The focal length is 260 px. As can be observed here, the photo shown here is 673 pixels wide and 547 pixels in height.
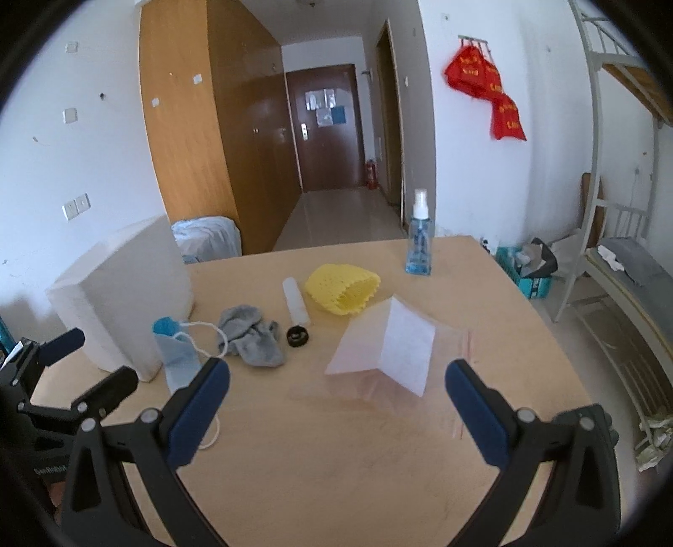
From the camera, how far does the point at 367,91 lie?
299.1 centimetres

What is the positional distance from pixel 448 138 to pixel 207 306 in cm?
145.5

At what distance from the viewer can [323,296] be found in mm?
307

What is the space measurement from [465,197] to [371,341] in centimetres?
149.7

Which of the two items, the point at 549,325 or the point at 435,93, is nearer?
the point at 435,93

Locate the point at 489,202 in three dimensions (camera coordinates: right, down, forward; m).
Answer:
(0.978, -0.538, 1.387)

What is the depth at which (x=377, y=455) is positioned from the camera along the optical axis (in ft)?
0.580

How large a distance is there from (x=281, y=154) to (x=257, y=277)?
2.829m

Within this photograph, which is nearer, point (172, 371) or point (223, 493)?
point (223, 493)

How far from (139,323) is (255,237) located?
5.780 feet

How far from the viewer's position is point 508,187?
1.315 metres

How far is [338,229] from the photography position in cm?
252.2

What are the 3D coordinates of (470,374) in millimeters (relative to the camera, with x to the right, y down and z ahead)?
(50, 34, 85)

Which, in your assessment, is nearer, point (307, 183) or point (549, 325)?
point (549, 325)

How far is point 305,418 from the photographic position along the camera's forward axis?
215 millimetres

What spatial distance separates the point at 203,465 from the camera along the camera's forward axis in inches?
6.72

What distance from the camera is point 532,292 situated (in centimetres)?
132.4

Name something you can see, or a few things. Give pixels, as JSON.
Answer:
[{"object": "clear zip bag", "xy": [389, 351]}, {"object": "bunk bed", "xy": [623, 177]}]
